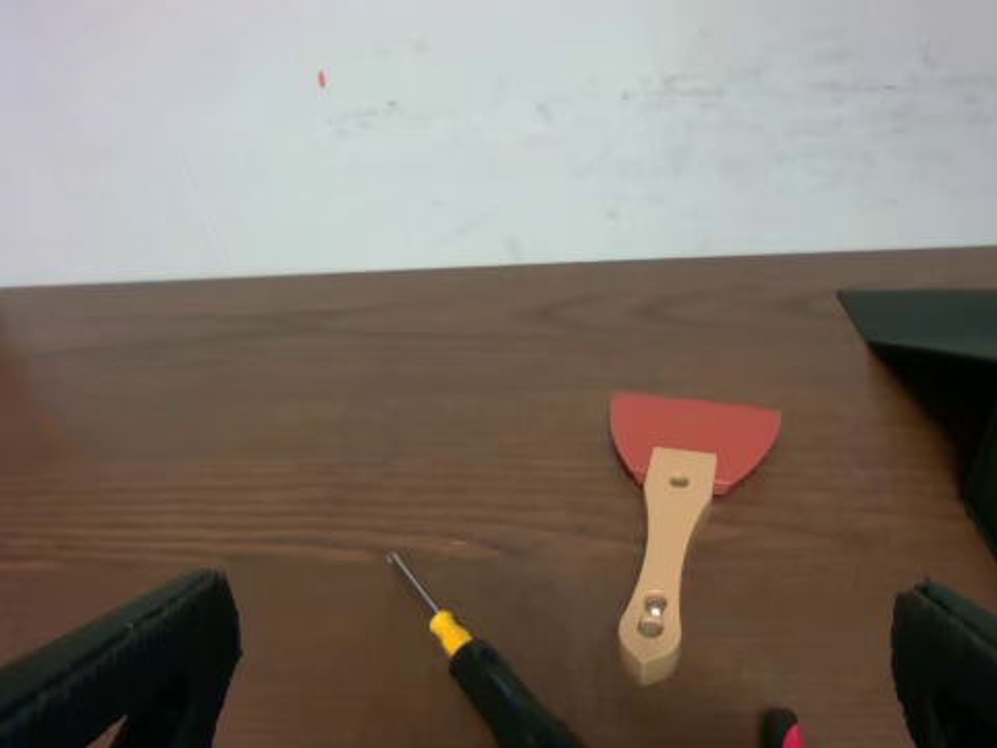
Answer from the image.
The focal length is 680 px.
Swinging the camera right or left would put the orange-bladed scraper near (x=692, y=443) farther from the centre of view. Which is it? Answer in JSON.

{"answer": "left"}

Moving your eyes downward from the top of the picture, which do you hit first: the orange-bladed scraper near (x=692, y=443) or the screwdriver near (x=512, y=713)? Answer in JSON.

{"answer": "the orange-bladed scraper"}

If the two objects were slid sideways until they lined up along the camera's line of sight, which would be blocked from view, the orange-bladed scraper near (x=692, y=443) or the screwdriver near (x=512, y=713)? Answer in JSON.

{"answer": "the orange-bladed scraper"}

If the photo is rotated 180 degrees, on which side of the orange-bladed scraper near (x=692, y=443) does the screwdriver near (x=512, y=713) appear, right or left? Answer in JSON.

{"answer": "right"}

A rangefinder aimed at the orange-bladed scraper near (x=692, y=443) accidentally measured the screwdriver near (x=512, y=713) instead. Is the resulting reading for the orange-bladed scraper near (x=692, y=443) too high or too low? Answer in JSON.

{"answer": "too low"}

